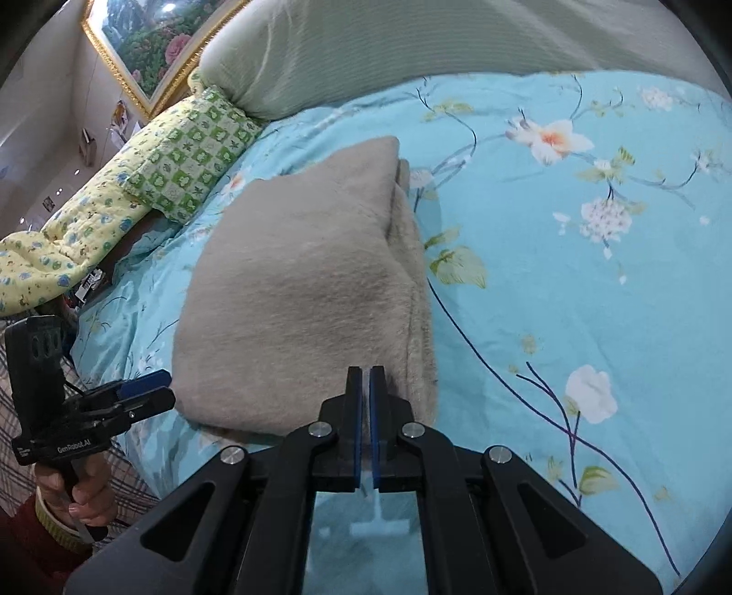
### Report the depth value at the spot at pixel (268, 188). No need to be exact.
28 cm

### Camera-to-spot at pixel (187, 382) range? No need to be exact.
18 cm

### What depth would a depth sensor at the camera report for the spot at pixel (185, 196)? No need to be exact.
51 cm

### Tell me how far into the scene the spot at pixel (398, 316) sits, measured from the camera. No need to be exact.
13 cm

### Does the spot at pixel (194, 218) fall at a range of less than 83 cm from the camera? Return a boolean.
true

